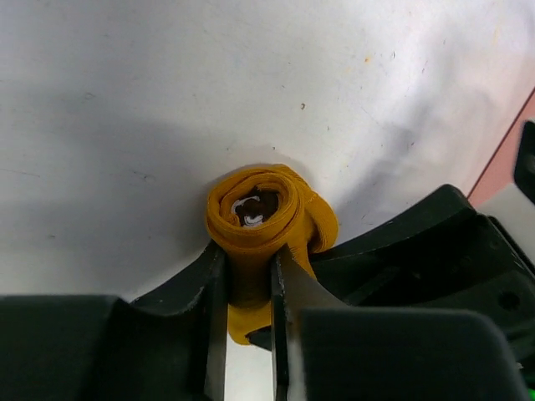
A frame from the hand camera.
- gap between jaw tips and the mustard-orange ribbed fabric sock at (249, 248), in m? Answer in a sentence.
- The Euclidean distance from the gripper fingertips to the mustard-orange ribbed fabric sock at (249, 248) is 0.027 m.
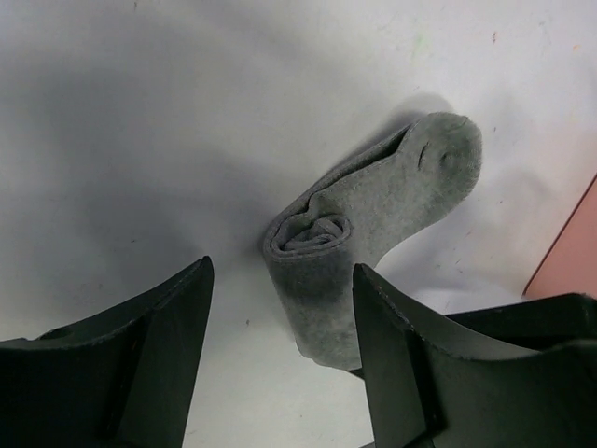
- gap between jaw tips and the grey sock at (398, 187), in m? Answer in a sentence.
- The Euclidean distance from the gripper fingertips to the grey sock at (398, 187) is 0.085 m.
